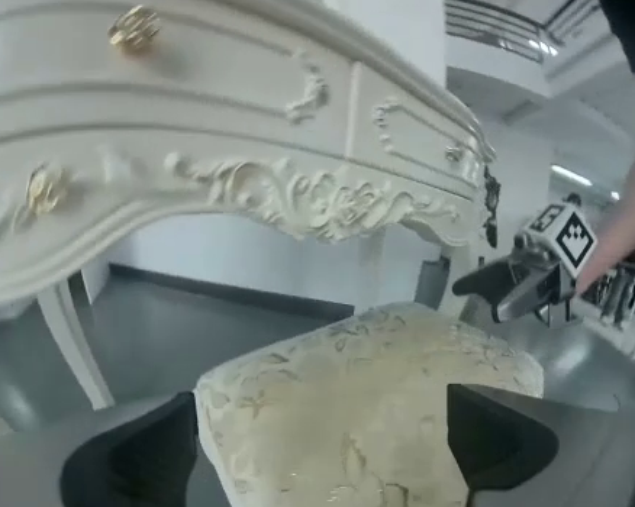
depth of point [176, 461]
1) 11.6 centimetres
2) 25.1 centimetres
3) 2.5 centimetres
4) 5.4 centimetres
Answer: 4
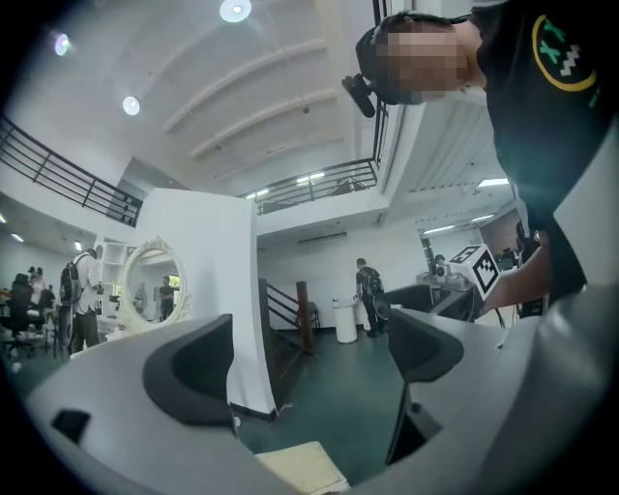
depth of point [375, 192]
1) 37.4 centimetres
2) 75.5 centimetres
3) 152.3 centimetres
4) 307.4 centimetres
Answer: 4
